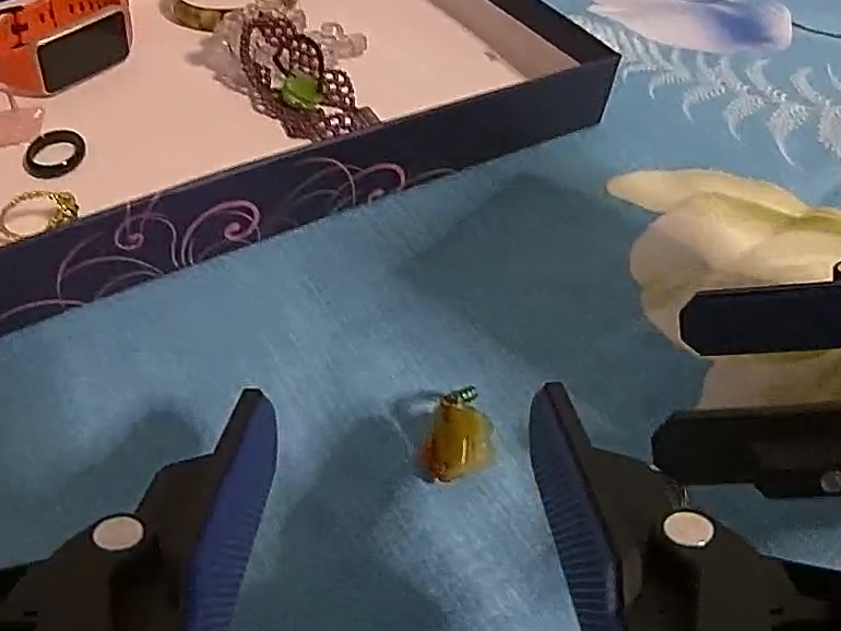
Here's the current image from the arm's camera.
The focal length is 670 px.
[request] Say the orange watch is blown leftward. Does it drift toward the middle or the edge of the image?
[reply] The edge.
[request] Would the orange watch be in the half of this photo touching the neighbouring image if the neighbour went on the left?
[reply] Yes.
